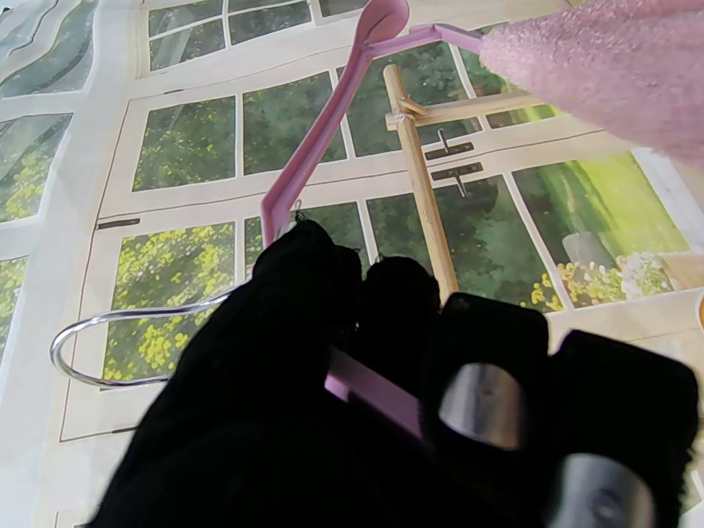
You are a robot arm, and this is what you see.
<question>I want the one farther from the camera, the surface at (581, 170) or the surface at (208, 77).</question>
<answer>The surface at (208, 77) is further away.</answer>
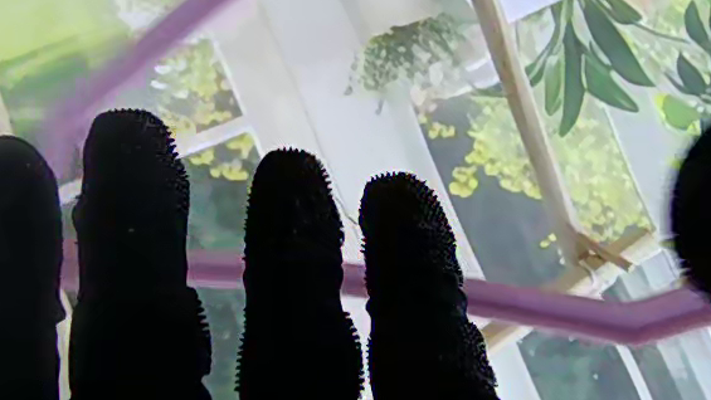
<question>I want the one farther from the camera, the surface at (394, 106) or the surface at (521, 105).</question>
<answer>The surface at (394, 106) is further away.</answer>
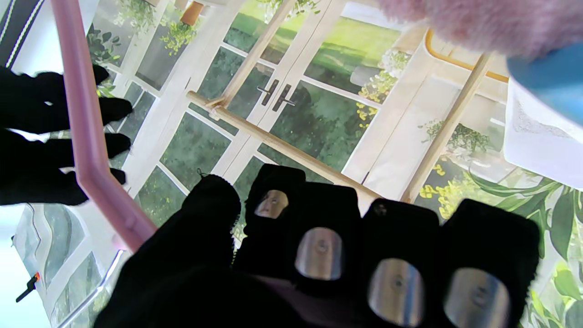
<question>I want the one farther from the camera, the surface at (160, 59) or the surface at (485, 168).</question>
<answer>The surface at (160, 59) is further away.</answer>
